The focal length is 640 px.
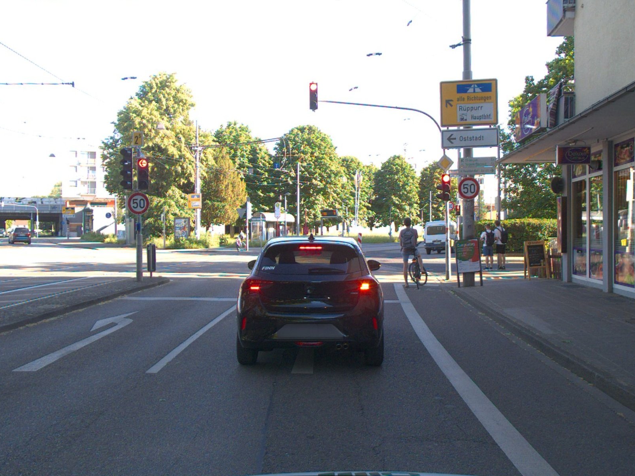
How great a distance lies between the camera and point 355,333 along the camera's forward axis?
688cm

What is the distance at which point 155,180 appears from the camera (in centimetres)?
5894

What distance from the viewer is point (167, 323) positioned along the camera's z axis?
10.6m

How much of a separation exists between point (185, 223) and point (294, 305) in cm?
5067

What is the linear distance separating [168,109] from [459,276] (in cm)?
4459

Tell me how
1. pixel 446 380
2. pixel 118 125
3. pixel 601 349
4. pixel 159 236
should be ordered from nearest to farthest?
pixel 446 380, pixel 601 349, pixel 118 125, pixel 159 236

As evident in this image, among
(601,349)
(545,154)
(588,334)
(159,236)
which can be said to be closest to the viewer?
(601,349)

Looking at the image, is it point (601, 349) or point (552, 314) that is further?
point (552, 314)

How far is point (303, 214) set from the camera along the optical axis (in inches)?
2990

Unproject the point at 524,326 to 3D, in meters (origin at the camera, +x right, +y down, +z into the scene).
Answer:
(3.10, 1.27, 9.55)

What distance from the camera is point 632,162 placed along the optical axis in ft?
41.1

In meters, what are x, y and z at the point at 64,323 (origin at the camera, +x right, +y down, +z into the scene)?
(-4.12, 1.32, 10.56)

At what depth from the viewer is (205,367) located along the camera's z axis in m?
7.19

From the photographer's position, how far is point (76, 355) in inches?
310

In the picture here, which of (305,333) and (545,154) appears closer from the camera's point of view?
(305,333)

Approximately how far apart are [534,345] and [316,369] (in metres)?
3.49

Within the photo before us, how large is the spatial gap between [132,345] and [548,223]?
31.8m

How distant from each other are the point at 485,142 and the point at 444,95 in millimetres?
1660

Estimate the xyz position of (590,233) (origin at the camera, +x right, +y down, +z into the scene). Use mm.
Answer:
(6524, -114, 15132)

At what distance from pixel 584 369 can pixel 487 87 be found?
1170 cm

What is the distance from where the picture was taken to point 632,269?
1266 centimetres

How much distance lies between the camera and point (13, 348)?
839 cm

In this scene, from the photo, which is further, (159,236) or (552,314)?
(159,236)
